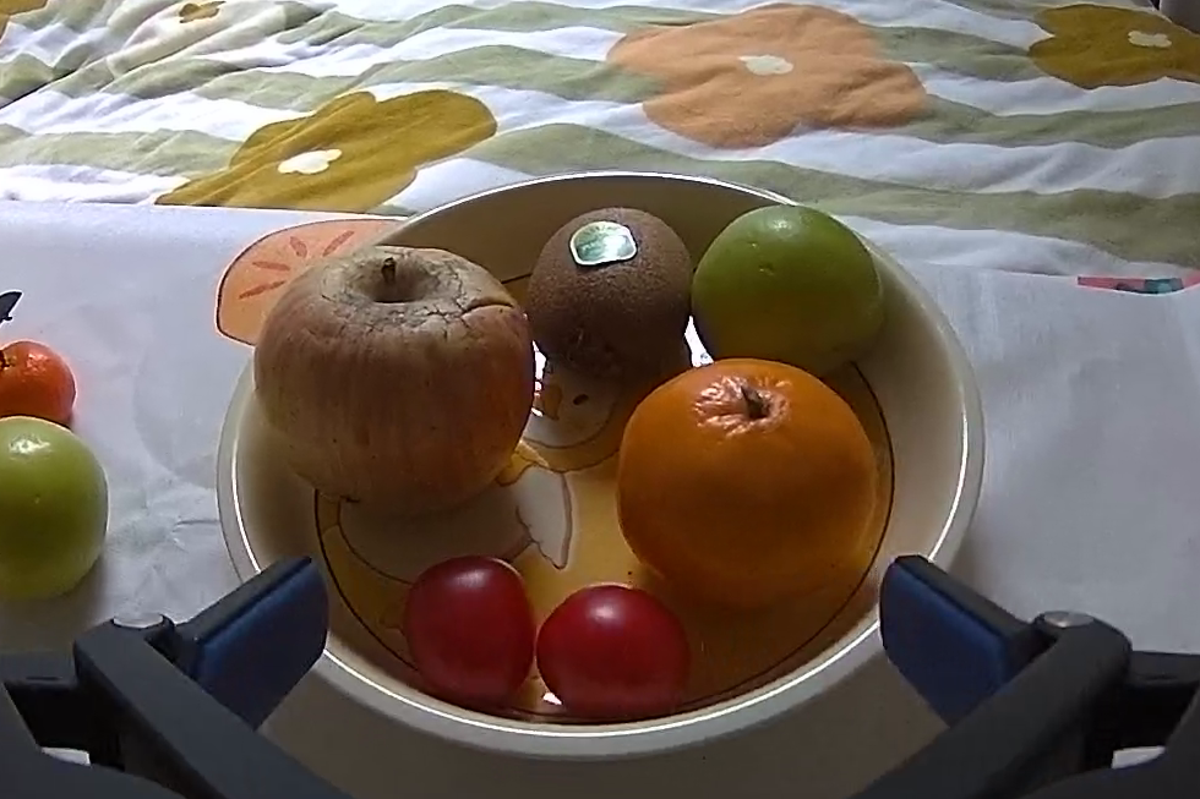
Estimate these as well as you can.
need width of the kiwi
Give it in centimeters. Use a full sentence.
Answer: Edge to edge, the kiwi spans 4.6 cm.
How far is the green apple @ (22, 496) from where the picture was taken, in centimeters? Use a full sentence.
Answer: The range from the camera to the green apple @ (22, 496) is 21.2 cm.
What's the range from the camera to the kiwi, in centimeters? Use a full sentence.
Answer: The kiwi has a depth from the camera of 25.4 cm.
